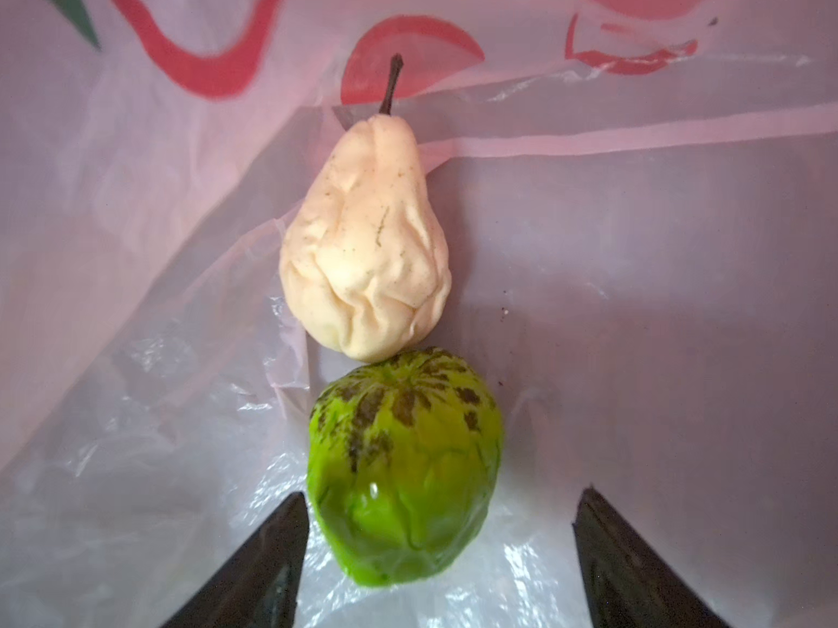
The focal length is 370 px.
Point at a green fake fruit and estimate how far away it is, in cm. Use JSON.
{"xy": [405, 421], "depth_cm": 10.9}
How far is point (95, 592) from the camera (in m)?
0.194
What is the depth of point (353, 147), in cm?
13.1
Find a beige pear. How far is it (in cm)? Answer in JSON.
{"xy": [365, 274], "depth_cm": 12.4}
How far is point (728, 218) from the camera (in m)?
0.145
